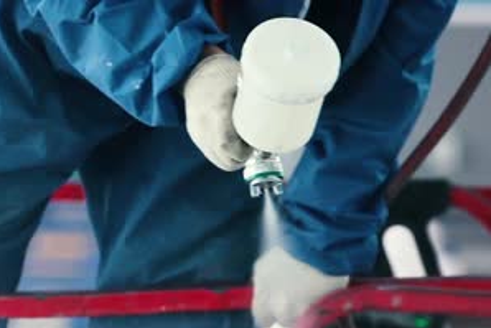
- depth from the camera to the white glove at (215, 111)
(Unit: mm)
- ~1868 millimeters
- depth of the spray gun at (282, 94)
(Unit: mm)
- ~1734 millimeters
